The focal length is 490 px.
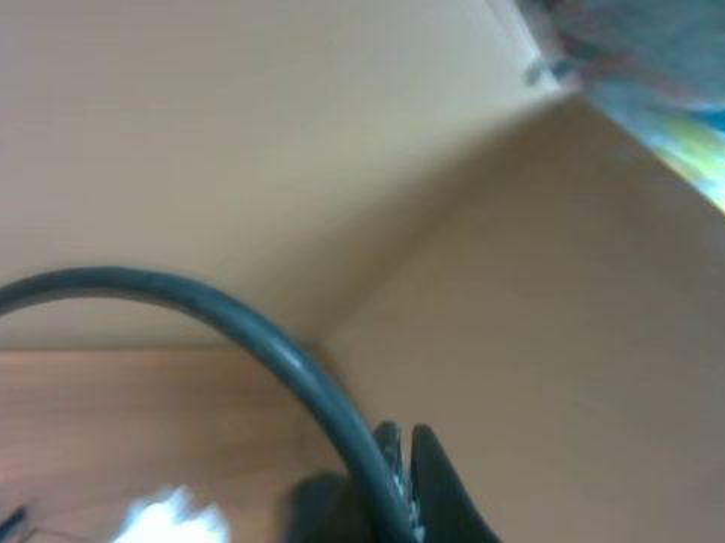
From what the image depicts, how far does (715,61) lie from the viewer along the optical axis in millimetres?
2095

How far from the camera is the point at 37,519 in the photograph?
58.3 cm

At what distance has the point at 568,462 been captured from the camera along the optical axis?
832mm

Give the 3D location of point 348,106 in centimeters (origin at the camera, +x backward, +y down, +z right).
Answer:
(-66.3, -22.2, -1.8)

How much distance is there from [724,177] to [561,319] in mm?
1808

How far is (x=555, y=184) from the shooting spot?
3.002 feet

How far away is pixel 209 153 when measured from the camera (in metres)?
0.613

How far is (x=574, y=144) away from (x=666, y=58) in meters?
1.874

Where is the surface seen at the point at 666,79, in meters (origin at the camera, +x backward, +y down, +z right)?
(-2.215, -0.931, 1.468)

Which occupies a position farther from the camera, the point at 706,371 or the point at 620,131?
the point at 620,131

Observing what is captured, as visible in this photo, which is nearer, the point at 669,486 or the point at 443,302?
the point at 669,486

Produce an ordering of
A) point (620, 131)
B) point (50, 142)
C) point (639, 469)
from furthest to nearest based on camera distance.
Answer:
point (620, 131) > point (639, 469) > point (50, 142)

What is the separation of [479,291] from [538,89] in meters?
0.397

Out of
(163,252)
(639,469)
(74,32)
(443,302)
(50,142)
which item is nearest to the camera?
(74,32)

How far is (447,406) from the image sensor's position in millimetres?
987

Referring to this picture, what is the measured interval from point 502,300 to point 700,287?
0.342 m

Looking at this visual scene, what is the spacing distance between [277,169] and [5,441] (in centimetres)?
46.4

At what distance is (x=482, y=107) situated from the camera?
80.4 centimetres

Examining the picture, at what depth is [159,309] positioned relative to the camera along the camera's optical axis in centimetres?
78.5

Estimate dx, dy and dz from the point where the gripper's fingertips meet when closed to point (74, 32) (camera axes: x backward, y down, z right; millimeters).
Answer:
(-356, -243, -258)

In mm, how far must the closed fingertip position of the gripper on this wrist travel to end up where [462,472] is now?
946

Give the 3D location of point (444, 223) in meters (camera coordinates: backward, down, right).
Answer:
(-1.025, -0.100, 0.176)

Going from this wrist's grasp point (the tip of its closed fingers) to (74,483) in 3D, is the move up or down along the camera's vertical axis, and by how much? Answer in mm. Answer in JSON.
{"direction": "down", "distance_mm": 227}

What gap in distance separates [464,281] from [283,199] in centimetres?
44.2

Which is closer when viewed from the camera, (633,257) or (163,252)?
(163,252)

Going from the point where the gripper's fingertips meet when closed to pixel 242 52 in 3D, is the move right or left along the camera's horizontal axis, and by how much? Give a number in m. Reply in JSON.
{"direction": "left", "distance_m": 0.136}

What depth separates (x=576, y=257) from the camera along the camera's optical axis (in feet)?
2.867
